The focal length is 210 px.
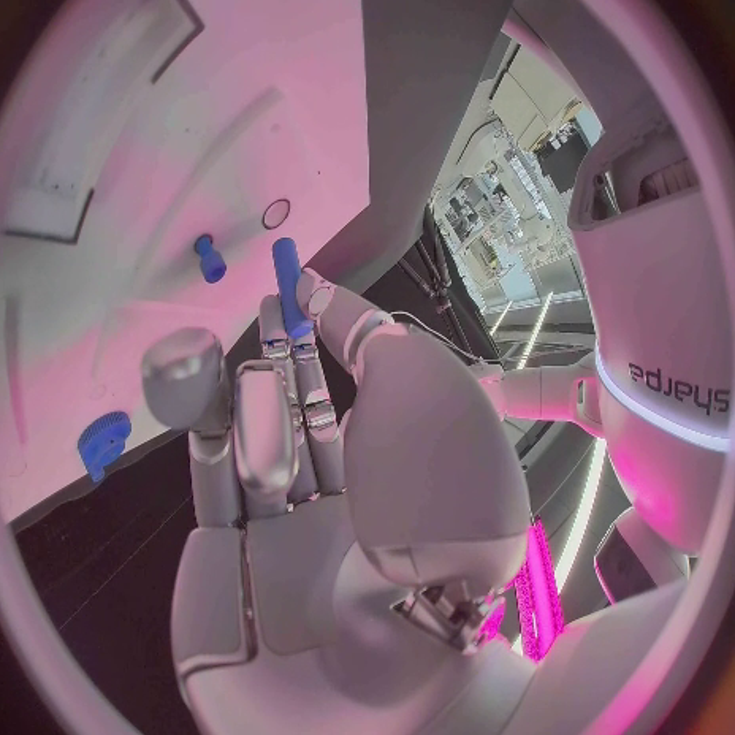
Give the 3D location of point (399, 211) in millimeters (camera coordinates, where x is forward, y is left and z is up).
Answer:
(298, -52, 195)

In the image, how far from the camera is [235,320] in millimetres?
192

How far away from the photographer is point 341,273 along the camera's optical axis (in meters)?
0.346

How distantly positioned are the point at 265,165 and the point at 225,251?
51 mm

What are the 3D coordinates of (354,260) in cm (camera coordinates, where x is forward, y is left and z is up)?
(34.0, 2.2, 14.3)

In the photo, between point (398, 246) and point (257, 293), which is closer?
point (257, 293)

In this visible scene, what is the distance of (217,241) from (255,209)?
2.7 centimetres

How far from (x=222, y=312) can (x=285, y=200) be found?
0.099m

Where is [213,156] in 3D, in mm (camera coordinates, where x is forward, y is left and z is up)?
(59, 65, 73)

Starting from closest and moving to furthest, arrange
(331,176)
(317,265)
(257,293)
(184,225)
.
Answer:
(184,225) → (331,176) → (257,293) → (317,265)

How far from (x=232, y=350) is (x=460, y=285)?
4.822 feet

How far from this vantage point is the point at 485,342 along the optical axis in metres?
1.438

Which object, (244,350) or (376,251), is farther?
(376,251)

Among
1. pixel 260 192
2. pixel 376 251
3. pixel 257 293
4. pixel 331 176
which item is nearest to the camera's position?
pixel 260 192

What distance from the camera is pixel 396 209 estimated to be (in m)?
0.283

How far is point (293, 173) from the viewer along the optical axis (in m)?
0.106

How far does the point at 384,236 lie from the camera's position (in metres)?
0.348

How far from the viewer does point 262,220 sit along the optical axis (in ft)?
0.381

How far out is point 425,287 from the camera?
25.73 inches

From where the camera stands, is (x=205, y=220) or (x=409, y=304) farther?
(x=409, y=304)

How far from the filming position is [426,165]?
221 mm

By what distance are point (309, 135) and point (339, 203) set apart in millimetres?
82

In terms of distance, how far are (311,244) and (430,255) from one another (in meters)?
0.579
